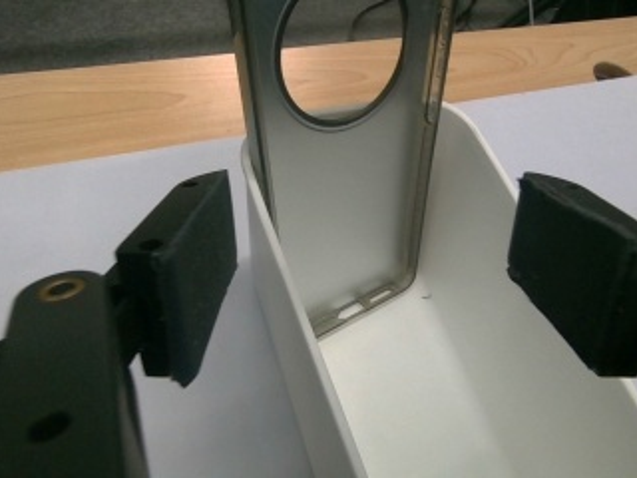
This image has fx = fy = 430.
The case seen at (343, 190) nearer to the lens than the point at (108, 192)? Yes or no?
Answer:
Yes
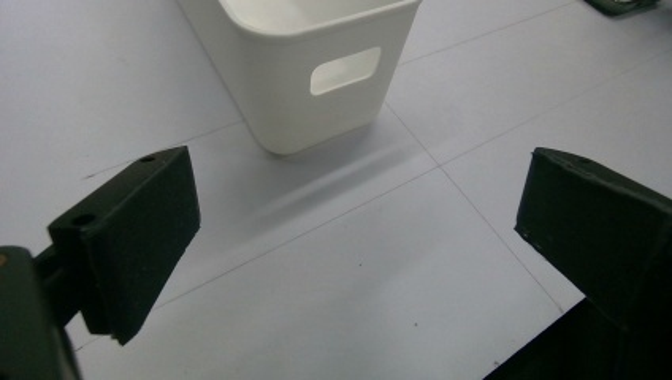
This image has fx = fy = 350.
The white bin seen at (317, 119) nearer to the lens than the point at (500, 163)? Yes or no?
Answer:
Yes
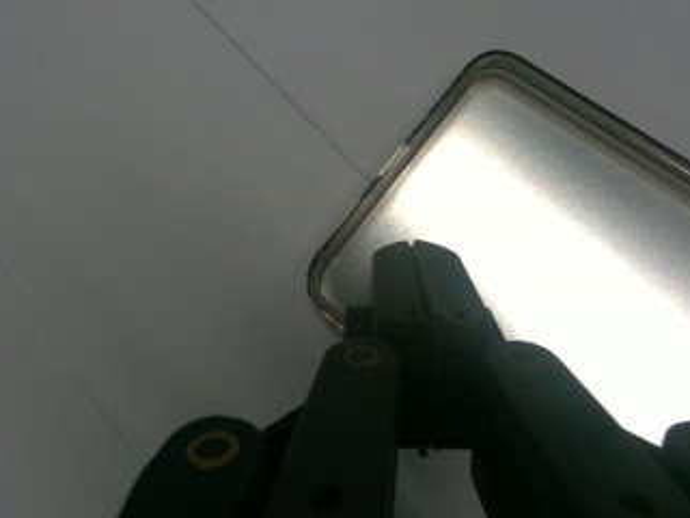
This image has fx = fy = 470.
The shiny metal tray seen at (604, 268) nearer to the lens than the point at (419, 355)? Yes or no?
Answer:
No
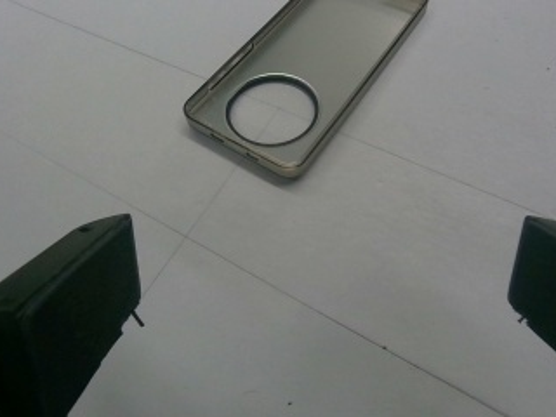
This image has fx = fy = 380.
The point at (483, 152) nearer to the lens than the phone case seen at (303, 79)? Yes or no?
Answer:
Yes
